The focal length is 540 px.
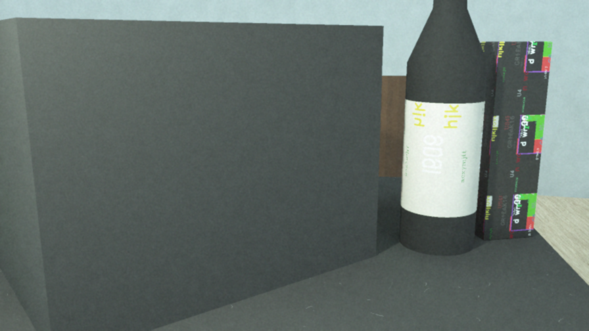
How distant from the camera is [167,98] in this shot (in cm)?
37.5

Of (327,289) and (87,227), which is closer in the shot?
(87,227)

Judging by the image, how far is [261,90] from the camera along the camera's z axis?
1.380 ft

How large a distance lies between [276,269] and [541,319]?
21.0cm

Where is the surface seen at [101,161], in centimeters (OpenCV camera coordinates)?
(-12.6, -0.3, 35.5)

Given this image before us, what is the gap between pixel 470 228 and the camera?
0.541 meters

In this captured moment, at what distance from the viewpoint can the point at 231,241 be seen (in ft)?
1.406

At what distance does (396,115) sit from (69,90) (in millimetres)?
848

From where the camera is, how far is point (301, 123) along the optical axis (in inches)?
17.72

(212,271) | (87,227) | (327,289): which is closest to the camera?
(87,227)

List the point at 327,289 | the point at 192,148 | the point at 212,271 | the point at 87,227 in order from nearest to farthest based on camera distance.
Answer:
the point at 87,227, the point at 192,148, the point at 212,271, the point at 327,289

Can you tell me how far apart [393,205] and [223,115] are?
36.0 cm

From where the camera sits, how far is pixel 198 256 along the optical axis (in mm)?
412

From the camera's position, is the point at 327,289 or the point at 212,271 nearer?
the point at 212,271

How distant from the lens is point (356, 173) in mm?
500

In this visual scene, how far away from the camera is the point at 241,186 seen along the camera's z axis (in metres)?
0.425

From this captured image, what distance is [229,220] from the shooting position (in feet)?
1.390

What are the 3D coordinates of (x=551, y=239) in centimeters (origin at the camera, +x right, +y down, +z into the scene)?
(123.6, 35.6, 262.2)

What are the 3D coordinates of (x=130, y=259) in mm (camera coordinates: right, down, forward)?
(-114, 65, 379)

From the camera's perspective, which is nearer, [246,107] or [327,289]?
[246,107]

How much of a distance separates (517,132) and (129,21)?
39.7cm

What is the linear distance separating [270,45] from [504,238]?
33.7 cm

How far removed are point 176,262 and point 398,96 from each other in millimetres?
786
